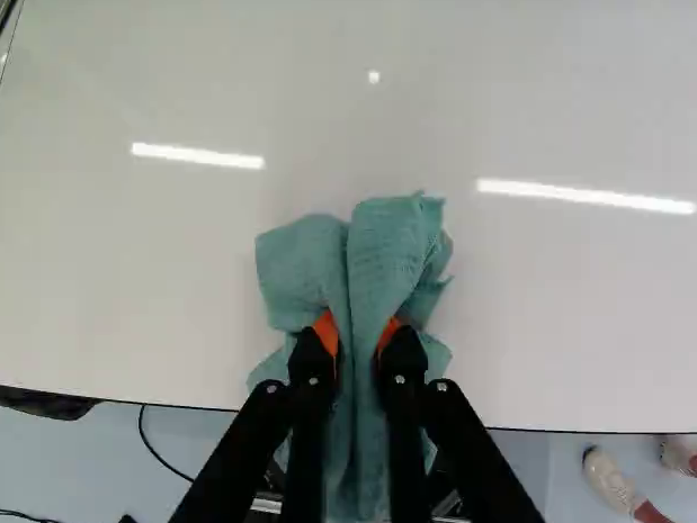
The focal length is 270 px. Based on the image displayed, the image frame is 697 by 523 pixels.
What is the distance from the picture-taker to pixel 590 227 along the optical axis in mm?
251

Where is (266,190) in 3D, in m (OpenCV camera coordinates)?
(-0.079, -0.068, 0.263)

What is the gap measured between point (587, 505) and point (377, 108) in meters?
1.44

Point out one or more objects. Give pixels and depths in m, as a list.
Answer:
- towel [385, 251]: 0.158 m

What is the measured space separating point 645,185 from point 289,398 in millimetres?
377

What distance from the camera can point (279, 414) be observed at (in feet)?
0.38

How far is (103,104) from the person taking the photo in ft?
0.90

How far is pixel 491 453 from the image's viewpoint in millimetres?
90

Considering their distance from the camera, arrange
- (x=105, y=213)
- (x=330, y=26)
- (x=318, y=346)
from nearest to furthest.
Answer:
(x=318, y=346) → (x=105, y=213) → (x=330, y=26)

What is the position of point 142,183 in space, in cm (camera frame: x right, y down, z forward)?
(-19.7, -7.4, 26.4)

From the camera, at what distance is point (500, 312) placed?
24.5cm

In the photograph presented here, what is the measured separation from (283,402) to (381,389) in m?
0.05

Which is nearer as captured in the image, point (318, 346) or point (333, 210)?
point (318, 346)

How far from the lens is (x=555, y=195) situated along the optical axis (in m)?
0.26

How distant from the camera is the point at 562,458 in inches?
34.99

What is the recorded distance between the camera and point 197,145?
26.8 centimetres

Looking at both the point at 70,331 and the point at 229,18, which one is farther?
the point at 229,18

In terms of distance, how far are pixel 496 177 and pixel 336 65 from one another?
195 mm
